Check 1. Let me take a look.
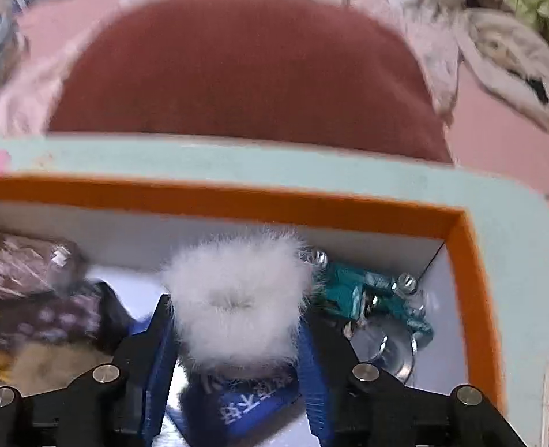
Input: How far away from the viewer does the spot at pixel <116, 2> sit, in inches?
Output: approximately 32.0 in
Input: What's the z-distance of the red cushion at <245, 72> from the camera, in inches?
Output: approximately 9.1 in
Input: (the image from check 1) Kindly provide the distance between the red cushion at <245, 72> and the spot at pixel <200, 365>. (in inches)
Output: approximately 7.6 in
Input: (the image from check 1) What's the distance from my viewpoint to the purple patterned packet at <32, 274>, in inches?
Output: approximately 5.8 in
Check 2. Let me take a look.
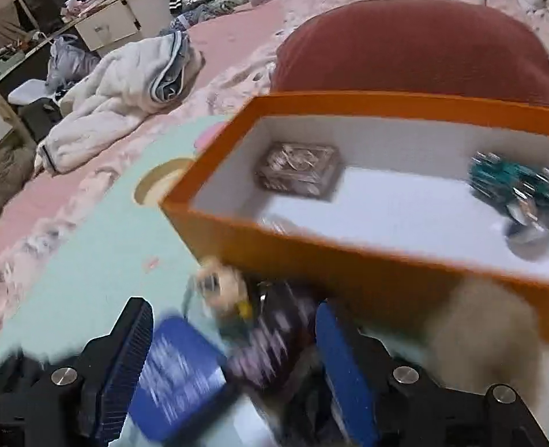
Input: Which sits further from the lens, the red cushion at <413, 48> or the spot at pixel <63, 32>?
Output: the spot at pixel <63, 32>
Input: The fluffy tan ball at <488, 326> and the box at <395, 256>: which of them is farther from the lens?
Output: the box
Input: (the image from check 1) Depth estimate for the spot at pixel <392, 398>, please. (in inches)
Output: approximately 2.7 in
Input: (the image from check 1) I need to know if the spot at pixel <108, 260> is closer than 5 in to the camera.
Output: no
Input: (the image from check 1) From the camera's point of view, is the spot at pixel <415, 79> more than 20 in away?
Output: no
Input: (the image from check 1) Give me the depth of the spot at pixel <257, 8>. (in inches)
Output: approximately 9.4 in
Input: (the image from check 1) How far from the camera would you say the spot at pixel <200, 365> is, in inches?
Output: approximately 4.2 in
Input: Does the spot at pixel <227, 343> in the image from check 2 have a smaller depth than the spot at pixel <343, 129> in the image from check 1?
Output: yes
